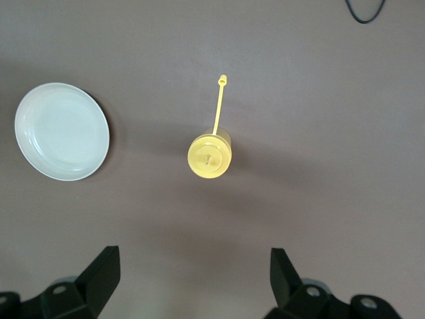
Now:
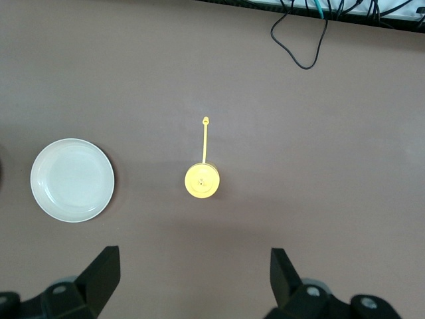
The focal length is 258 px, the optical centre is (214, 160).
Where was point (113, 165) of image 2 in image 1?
[109, 120]
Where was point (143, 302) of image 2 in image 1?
[135, 271]
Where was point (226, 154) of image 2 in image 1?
[244, 123]
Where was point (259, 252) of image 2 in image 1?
[266, 238]
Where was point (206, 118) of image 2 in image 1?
[223, 77]
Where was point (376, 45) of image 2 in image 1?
out of view
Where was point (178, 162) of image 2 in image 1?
[185, 126]
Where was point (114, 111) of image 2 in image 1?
[114, 55]
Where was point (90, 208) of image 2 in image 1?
[82, 166]
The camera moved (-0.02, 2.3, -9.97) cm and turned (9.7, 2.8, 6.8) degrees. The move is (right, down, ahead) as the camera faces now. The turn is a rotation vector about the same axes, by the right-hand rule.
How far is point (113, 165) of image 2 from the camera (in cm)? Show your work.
Same point in image 1: (109, 120)
Lens distortion: small
Corrected for the turn = (109, 120) rotated by (-9.7, -2.8, -6.8) degrees = (93, 177)
Disparity in x = 93 - 113 = -20 px
Pixels from centre = 93 - 214 = -121 px
Depth = (focal length × move right - pixels from centre × move ahead) / disparity = (258 × (-0.02) - (-121) × (-9.97)) / (-20) = (-5.16 - 1206.37) / (-20) = -1211.53 / (-20) = 60.6 cm
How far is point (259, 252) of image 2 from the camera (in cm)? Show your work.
Same point in image 1: (266, 238)
Lens distortion: small
Corrected for the turn = (266, 238) rotated by (-9.7, -2.8, -6.8) degrees = (268, 281)
Disparity in y = 281 - 252 = 29 px
Pixels from centre = 281 - 160 = 121 px
Depth = (focal length × move down - pixels from centre × move ahead) / disparity = (258 × 2.3 - 121 × (-9.97)) / 29 = (593.4 - (-1206.37)) / 29 = 1799.77 / 29 = 62.1 cm
